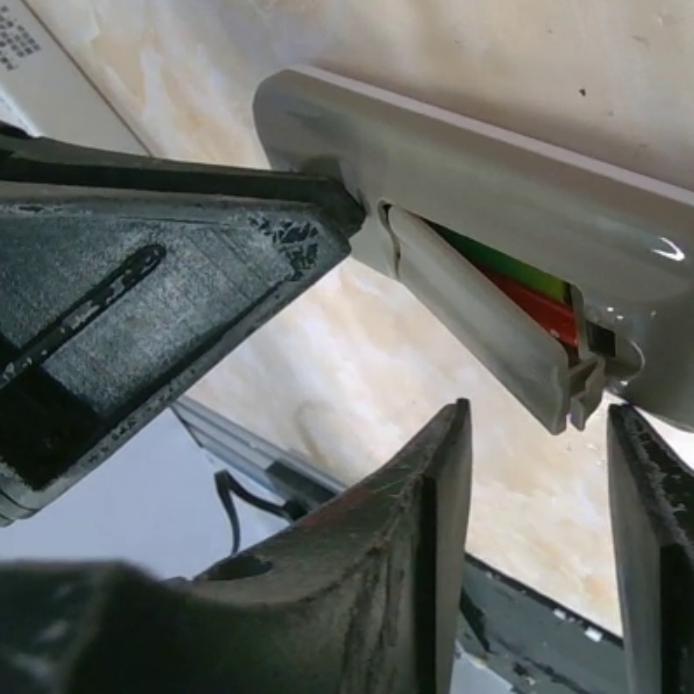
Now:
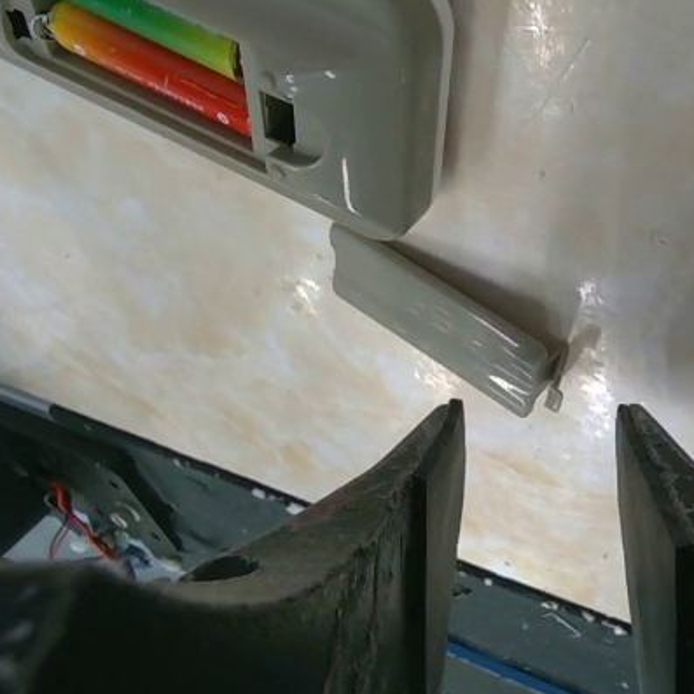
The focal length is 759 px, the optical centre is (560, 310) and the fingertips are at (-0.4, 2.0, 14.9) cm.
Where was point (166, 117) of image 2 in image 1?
[505, 324]
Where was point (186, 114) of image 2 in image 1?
[522, 325]
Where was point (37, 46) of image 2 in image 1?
[413, 273]
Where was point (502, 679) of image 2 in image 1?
out of view
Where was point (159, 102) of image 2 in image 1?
[500, 314]
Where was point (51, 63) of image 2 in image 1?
[420, 283]
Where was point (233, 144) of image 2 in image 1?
[560, 350]
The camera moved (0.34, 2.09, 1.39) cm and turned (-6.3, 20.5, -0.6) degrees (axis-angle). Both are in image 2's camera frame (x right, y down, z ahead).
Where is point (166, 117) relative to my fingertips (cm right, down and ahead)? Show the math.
In image 1: (505, 324)
Lens distortion: small
Corrected for the turn = (505, 324) rotated by (6.3, -20.5, 0.6) degrees = (211, 235)
Parallax in y = 235 - 117 = 118 px
Pixels from centre = 235 - 310 = -75 px
Depth = (focal length * move down - pixels from centre * move ahead) / parallax = (759 * 2.09 - (-75) * 1.39) / 118 = (1586.31 - (-104.25)) / 118 = 1690.56 / 118 = 14.3 cm
Right of the camera = (x - centre x) * depth / focal length = (166 - 560) * 14.3 / 759 = -7.4 cm
Down from the camera = (y - centre y) * depth / focal length = (117 - 310) * 14.3 / 759 = -3.6 cm
From the fingertips = (right, down, depth) - fingertips = (-7.4, -3.6, 14.3) - (-0.4, 2.0, 14.9) = (-7.0, -5.6, -0.6) cm
Would closing now pinch that exact spot? no
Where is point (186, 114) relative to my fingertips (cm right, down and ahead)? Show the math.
In image 1: (522, 325)
Lens distortion: small
Corrected for the turn = (522, 325) rotated by (6.3, -20.5, 0.6) degrees = (231, 236)
Parallax in y = 236 - 114 = 122 px
Pixels from centre = 236 - 310 = -74 px
Depth = (focal length * move down - pixels from centre * move ahead) / parallax = (759 * 2.09 - (-74) * 1.39) / 122 = (1586.31 - (-102.86)) / 122 = 1689.17 / 122 = 13.8 cm
Right of the camera = (x - centre x) * depth / focal length = (186 - 560) * 13.8 / 759 = -6.8 cm
Down from the camera = (y - centre y) * depth / focal length = (114 - 310) * 13.8 / 759 = -3.6 cm
From the fingertips = (right, down, depth) - fingertips = (-6.8, -3.6, 13.8) - (-0.4, 2.0, 14.9) = (-6.4, -5.6, -1.1) cm
Would closing now pinch that exact spot? no
